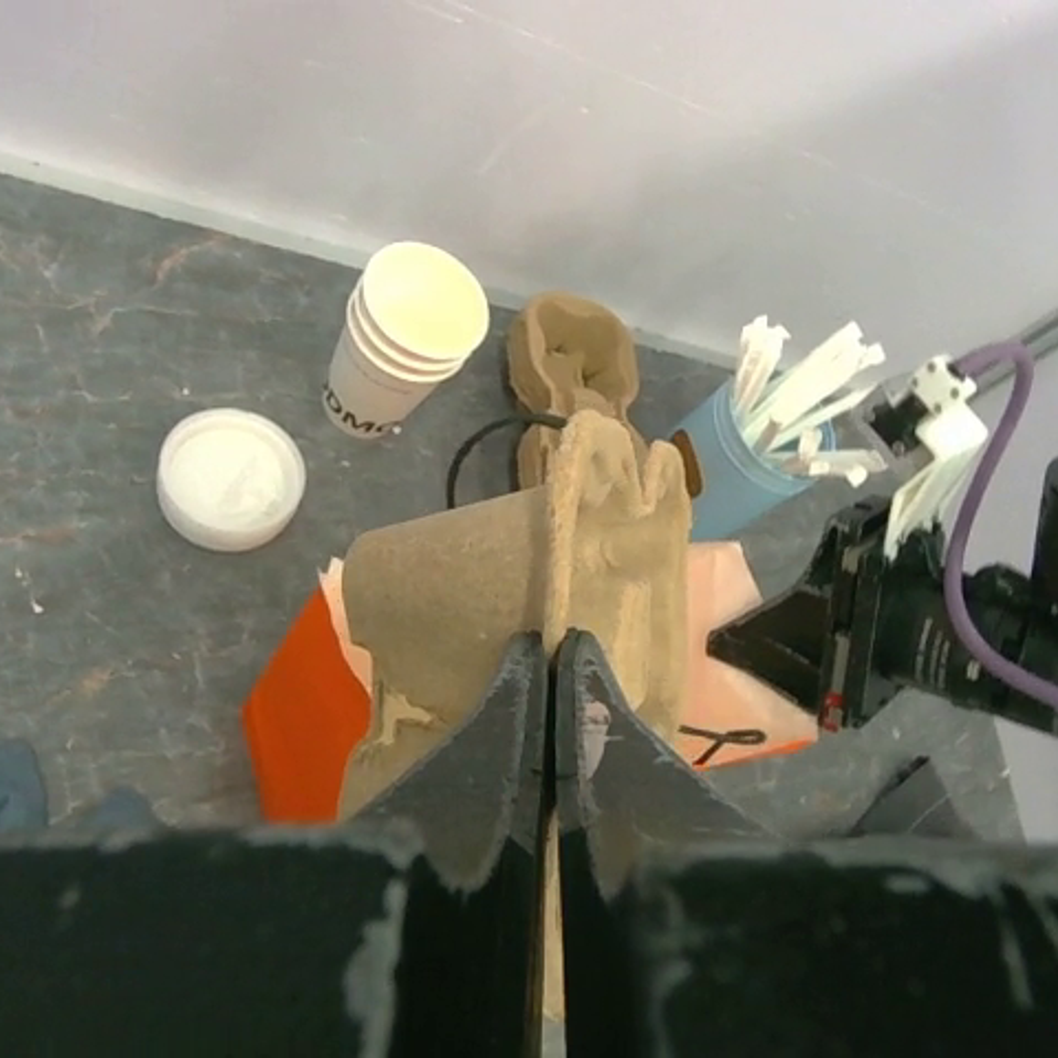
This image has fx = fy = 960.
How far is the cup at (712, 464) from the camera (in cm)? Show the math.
Physical span ~ 9.8 cm
Edge pixels: (677, 425), (758, 515)
Apparent span = sqrt((758 - 677)**2 + (515 - 425)**2) = 121 px
Distance = focal length * physical span / apparent span = 960 * 9.8 / 121 = 77.8 cm
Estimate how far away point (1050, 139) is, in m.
0.783
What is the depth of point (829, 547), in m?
0.433
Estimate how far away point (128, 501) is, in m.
0.631
